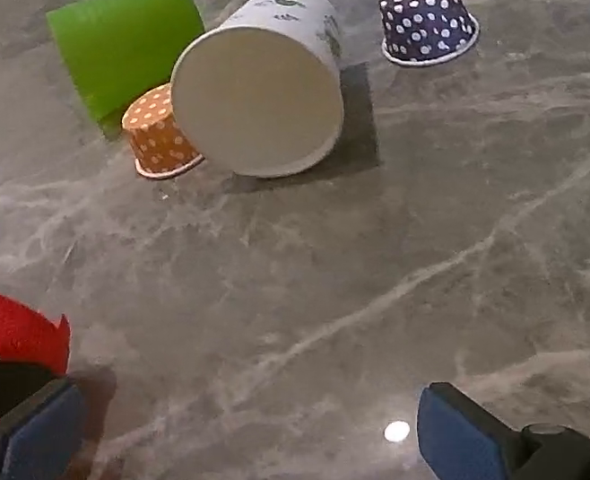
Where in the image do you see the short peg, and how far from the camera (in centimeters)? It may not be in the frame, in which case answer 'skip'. skip
